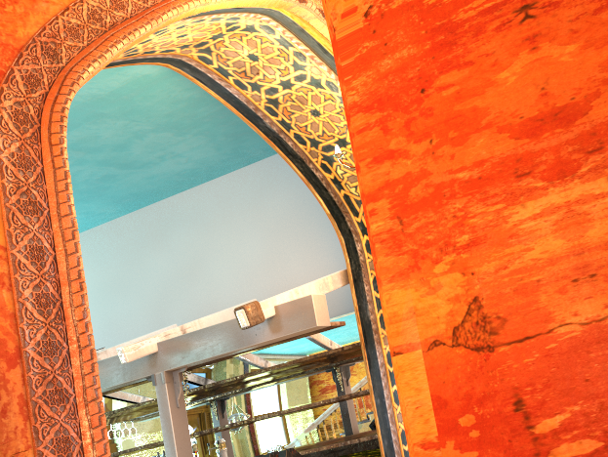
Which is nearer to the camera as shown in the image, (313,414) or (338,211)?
(338,211)

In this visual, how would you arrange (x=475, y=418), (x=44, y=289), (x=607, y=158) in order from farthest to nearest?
(x=44, y=289), (x=475, y=418), (x=607, y=158)

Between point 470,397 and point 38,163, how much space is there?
2.75m

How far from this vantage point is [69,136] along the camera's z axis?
7.98 meters

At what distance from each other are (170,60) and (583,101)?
508 centimetres

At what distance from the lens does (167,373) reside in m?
7.68

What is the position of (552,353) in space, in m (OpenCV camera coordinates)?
(0.56, 0.29, 1.85)

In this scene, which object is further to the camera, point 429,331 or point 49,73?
point 49,73

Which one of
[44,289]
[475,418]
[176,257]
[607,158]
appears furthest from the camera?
[176,257]

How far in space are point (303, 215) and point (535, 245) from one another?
22.8ft

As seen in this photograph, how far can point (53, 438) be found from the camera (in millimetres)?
3807

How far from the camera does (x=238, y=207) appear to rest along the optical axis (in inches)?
370

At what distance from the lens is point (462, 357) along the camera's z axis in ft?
6.56

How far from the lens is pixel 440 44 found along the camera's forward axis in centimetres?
212

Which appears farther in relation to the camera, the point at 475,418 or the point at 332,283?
the point at 332,283

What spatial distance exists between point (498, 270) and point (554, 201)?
0.22 metres

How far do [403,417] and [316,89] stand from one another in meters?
4.91

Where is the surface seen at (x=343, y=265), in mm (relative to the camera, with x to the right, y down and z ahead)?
(381, 361, 8468)

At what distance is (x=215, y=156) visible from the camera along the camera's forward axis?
896cm

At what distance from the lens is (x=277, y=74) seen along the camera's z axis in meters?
6.70

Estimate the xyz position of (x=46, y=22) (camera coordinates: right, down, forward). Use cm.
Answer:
(-116, -95, 447)

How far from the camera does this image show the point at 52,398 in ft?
12.7

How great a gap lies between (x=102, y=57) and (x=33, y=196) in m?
0.84
